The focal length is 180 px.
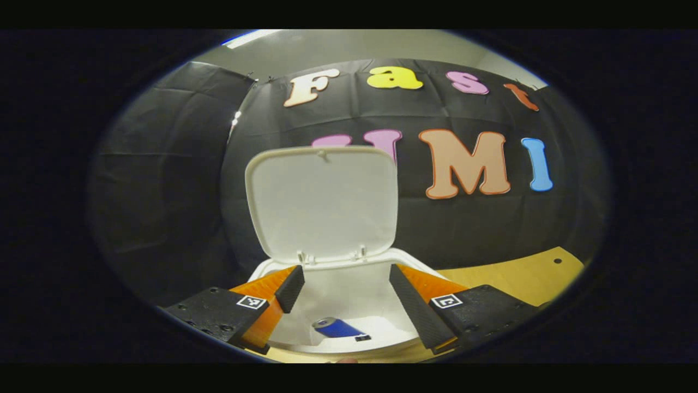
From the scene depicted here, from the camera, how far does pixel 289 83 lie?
2.280 feet

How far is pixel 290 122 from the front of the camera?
651 mm

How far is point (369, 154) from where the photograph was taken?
217 mm

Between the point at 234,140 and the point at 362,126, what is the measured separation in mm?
632

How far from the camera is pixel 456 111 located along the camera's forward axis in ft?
1.587

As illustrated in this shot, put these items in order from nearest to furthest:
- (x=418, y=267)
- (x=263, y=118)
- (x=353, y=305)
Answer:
1. (x=418, y=267)
2. (x=353, y=305)
3. (x=263, y=118)

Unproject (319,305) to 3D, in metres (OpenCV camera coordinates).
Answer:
(-0.053, 0.215, 0.247)

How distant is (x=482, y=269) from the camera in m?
0.456

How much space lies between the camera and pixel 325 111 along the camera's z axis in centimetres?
61.9

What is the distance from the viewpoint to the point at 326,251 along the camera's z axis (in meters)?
0.232

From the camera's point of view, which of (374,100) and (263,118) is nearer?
(374,100)

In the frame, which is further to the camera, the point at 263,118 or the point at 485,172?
the point at 263,118

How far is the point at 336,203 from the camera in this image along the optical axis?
0.221 metres

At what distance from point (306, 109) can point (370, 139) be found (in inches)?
13.47

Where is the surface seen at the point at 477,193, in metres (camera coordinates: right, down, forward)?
(0.454, -0.019, 0.482)

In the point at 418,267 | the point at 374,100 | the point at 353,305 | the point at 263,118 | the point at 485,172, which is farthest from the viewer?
the point at 263,118

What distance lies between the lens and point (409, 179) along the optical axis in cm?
54.7

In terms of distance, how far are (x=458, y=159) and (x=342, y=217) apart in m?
0.496

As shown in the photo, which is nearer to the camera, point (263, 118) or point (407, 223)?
point (407, 223)

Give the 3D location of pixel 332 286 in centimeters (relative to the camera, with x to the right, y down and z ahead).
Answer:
(-2.6, 15.8, 24.0)

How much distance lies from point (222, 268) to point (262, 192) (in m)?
0.767

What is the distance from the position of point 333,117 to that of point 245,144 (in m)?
0.441

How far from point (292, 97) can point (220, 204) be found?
2.226ft
